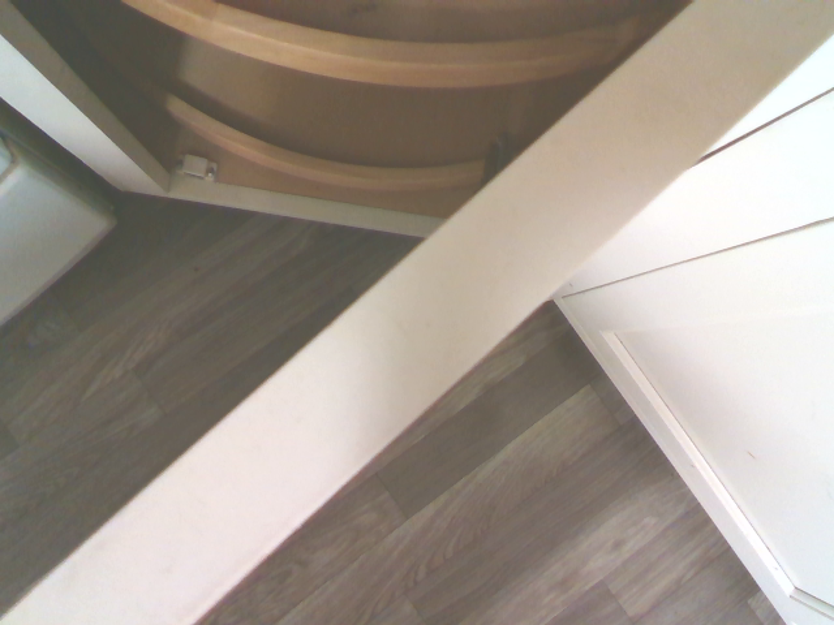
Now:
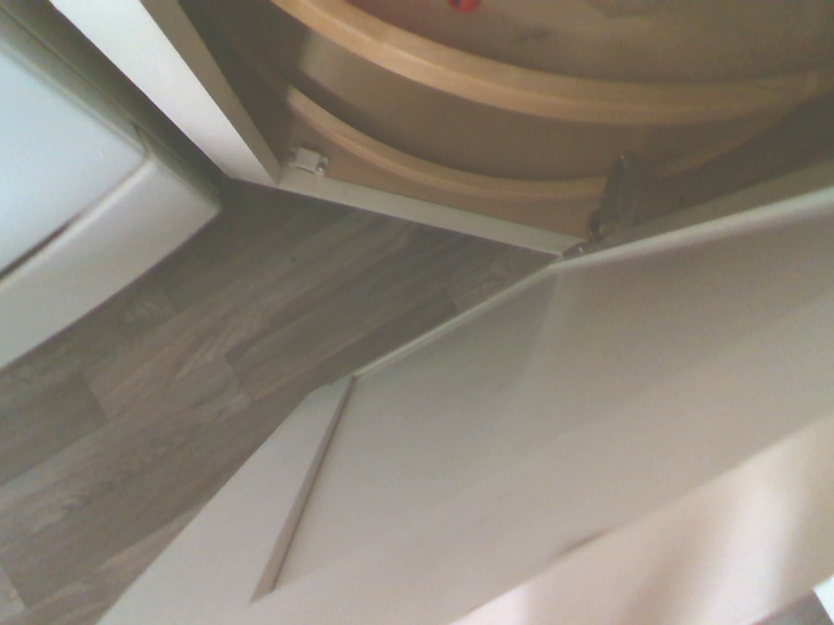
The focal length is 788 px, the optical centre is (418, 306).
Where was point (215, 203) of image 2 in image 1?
[106, 216]
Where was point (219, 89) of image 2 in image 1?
[70, 83]
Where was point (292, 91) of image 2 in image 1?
[170, 98]
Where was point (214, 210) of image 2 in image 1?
[104, 222]
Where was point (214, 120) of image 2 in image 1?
[74, 118]
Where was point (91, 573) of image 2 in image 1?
[13, 602]
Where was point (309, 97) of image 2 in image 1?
[190, 103]
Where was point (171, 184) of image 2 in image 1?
[47, 191]
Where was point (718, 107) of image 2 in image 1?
[540, 63]
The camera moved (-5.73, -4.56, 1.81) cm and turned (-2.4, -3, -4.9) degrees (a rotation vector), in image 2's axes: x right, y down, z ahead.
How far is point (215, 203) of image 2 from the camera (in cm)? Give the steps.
In image 1: (106, 216)
Lens distortion: small
Without the rotation = (106, 216) rotated by (2.4, 3, 4.9) degrees = (161, 160)
Parallax in x = 161 − 215 = -54 px
Pixels from centre = 161 − 418 = -257 px
Depth = (focal length × move right − pixels from centre × move ahead) ÷ parallax = (788 × (-5.73) − (-257) × 1.81) ÷ (-54) = (-4515.24 − (-465.17)) ÷ (-54) = -4050.07 ÷ (-54) = 75.0 cm
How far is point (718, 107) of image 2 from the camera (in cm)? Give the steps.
In image 1: (540, 63)
Lens distortion: small
Without the rotation = (540, 63) rotated by (2.4, 3, 4.9) degrees = (607, 37)
Parallax in x = 607 − 718 = -111 px
Pixels from centre = 607 − 418 = 189 px
Depth = (focal length × move right − pixels from centre × move ahead) ÷ parallax = (788 × (-5.73) − 189 × 1.81) ÷ (-111) = (-4515.24 − 342.09) ÷ (-111) = -4857.33 ÷ (-111) = 43.8 cm
